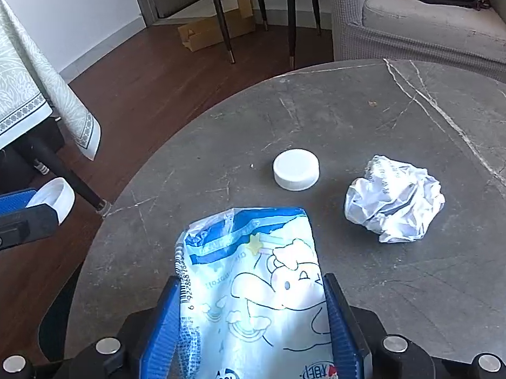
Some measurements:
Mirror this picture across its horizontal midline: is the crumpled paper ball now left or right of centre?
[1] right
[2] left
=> 1
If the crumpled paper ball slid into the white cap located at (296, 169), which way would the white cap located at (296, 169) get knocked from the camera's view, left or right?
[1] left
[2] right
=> 1
